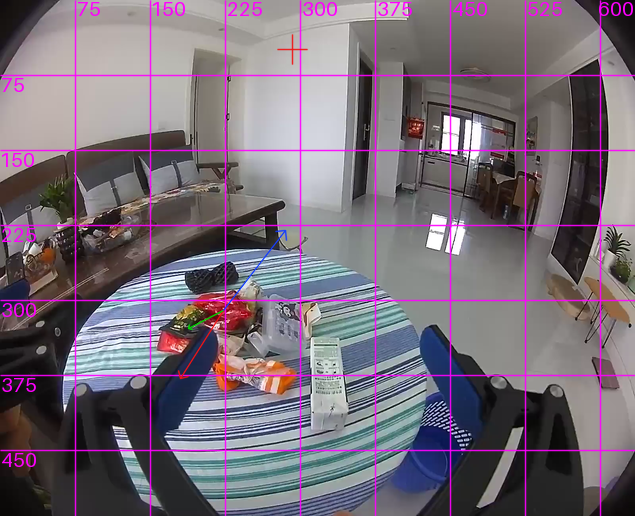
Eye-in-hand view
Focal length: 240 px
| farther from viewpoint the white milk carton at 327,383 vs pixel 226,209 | pixel 226,209 |
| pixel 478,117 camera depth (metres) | 3.66 |
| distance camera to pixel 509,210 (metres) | 2.93 |
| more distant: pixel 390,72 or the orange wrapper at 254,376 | pixel 390,72 |
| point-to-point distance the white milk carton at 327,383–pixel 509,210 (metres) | 4.15 |
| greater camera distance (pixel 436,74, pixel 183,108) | pixel 436,74 |
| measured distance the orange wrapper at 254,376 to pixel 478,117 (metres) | 5.85 |
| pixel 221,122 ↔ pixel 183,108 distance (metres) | 0.91 |
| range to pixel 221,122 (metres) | 2.76 |
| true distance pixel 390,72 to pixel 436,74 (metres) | 1.15 |
